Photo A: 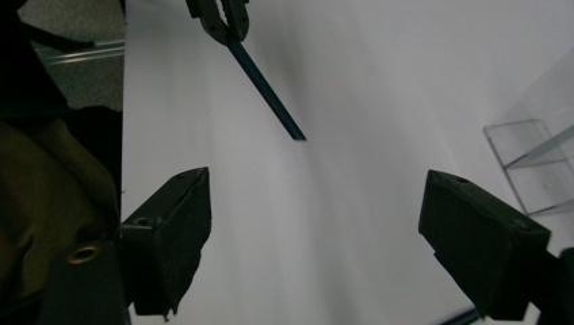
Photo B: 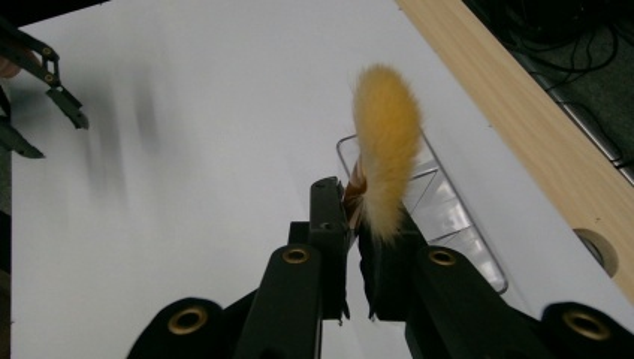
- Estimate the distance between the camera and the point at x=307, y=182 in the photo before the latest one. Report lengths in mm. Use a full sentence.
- The point at x=307, y=182 in the photo before the latest one lies at roughly 243 mm from the camera.
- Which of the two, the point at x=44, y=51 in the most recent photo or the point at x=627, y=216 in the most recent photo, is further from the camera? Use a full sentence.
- Of the point at x=44, y=51 in the most recent photo and the point at x=627, y=216 in the most recent photo, the one sitting further away is the point at x=627, y=216 in the most recent photo.
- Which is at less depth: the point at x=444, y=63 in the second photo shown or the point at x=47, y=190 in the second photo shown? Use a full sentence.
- Looking at the point at x=444, y=63 in the second photo shown and the point at x=47, y=190 in the second photo shown, what sits nearer the lens is the point at x=47, y=190 in the second photo shown.
